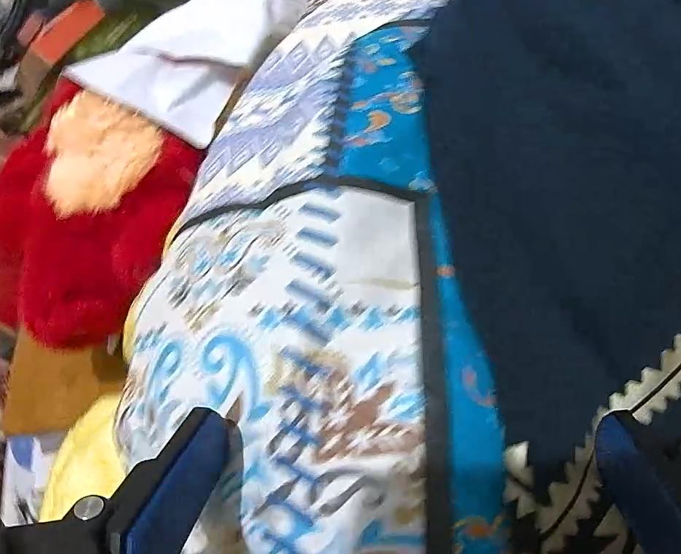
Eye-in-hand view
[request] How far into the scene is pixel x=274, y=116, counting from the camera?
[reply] 0.211 metres
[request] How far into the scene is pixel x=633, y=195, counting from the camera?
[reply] 0.099 metres
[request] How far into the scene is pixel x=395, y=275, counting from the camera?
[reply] 0.128 metres
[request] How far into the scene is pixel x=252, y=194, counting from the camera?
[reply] 0.170 metres
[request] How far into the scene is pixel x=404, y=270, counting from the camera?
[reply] 0.129 metres
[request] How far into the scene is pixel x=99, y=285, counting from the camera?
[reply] 0.268 metres
